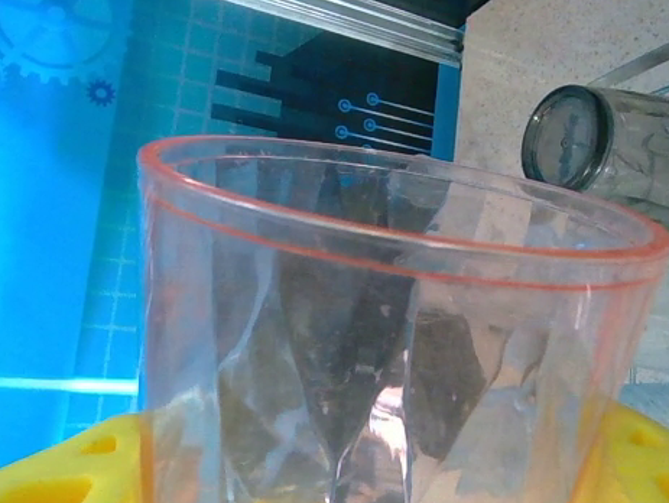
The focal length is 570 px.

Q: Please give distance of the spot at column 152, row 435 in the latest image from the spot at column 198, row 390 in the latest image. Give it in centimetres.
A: 1.2 cm
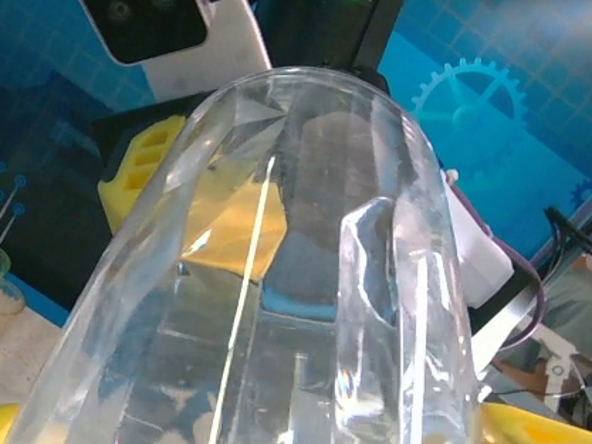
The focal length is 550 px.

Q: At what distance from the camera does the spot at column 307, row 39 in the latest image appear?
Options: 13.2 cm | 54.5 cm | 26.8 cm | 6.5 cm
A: 26.8 cm
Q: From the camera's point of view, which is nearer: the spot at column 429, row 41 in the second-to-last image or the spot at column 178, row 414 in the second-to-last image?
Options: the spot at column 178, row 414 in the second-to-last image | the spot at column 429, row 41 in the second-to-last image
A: the spot at column 178, row 414 in the second-to-last image
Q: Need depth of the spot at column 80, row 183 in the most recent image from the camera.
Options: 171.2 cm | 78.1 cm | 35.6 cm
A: 78.1 cm
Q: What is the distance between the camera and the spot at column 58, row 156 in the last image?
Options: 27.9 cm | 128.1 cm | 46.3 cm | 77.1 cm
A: 77.1 cm
